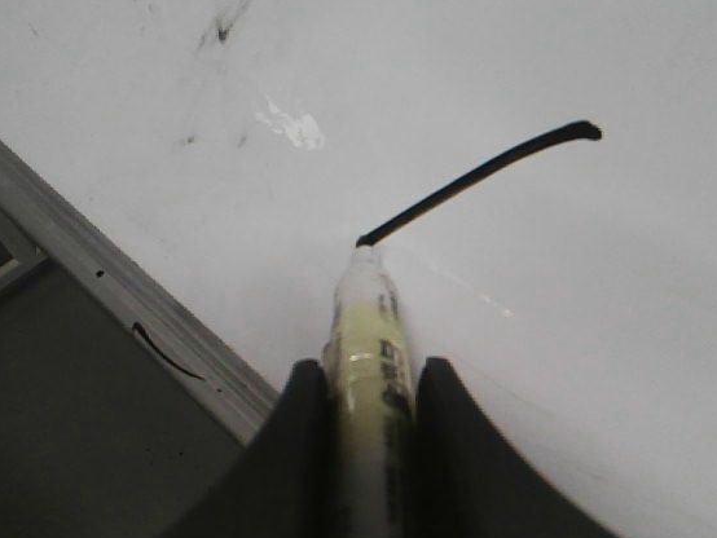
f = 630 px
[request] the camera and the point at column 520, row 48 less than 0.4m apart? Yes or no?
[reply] Yes
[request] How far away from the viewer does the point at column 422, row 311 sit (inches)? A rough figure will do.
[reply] 7in
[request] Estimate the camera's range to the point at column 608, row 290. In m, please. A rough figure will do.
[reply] 0.15m
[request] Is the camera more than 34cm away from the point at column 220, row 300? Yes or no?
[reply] No
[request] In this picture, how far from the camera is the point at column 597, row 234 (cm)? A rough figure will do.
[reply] 15cm
